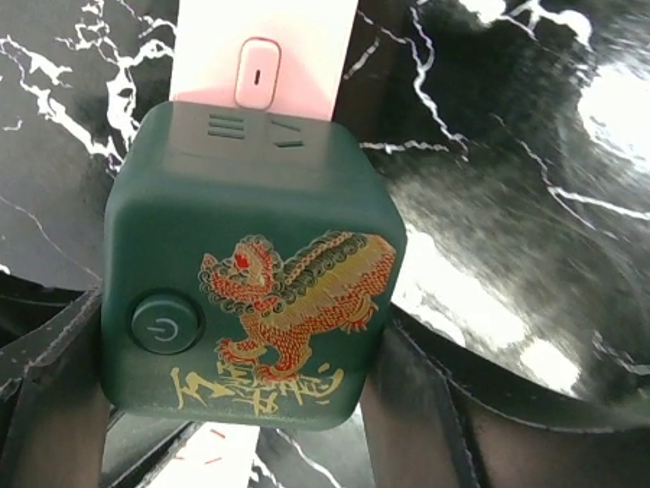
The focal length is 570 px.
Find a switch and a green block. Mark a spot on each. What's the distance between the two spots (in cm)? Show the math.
Switch: pixel (260, 55), depth: about 15.1 cm
Green block: pixel (257, 238), depth: about 10.1 cm
Difference in the image plane: about 4.8 cm
Depth difference = 15.1 - 10.1 = 5.0 cm
Straight-line distance = sqrt(difference in the image plane^2 + depth difference^2) = sqrt(4.8^2 + 5.0^2) = 6.9 cm
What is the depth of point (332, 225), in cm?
10.1
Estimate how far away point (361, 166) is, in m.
0.122
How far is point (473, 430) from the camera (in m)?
0.072
